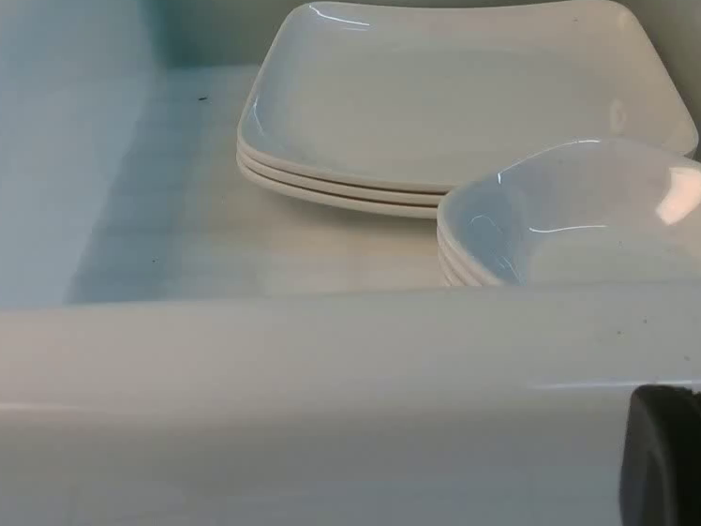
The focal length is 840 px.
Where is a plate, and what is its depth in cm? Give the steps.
Location: (408, 97)
Opposite edges: (248, 98), (678, 94)
Size in pixels = √((678 - 248)² + (98 - 94)²) = 430 px
Physical size ≈ 23.1 cm
Depth = focal length × physical size / size in pixels = 840 × 23.1 / 430 = 45.1 cm
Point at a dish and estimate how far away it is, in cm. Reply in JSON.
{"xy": [607, 210], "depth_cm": 34.1}
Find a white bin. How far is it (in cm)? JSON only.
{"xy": [261, 421], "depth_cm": 13.9}
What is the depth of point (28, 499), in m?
0.153
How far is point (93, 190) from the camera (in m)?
0.435
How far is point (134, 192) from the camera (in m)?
0.457
